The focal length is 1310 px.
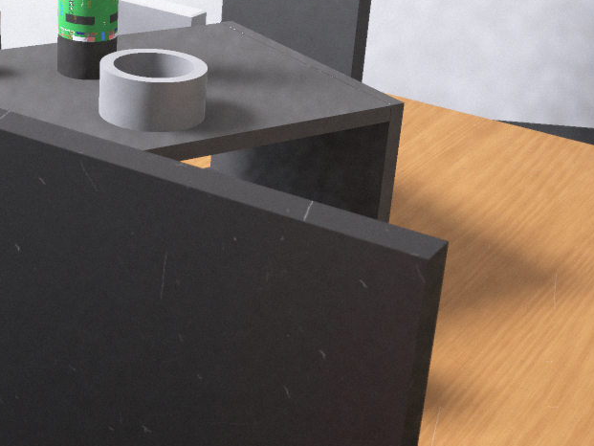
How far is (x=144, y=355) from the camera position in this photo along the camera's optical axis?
568mm

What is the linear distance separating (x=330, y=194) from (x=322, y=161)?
0.123 feet

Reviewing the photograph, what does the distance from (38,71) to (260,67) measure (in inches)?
9.30

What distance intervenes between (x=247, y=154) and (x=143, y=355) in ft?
3.25

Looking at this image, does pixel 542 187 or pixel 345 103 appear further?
pixel 542 187

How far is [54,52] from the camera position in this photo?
138.8cm

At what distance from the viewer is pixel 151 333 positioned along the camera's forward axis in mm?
562

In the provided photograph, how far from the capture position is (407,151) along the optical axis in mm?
1774

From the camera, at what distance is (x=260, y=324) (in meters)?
0.53

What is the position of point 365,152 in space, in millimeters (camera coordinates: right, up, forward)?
(72, 74, 1373)

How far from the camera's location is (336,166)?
1417 millimetres

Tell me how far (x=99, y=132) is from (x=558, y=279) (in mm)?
560

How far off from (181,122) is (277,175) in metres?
0.32

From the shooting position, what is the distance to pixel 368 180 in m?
1.38

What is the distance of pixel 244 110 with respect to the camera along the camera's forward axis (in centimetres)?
127.4

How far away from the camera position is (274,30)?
2.63m

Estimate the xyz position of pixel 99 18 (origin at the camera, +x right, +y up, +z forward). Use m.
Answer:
(-0.196, 0.202, 1.292)

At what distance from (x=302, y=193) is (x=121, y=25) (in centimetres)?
156.1

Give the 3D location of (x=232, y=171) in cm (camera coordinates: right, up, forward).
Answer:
(-7.7, 6.2, 158.1)
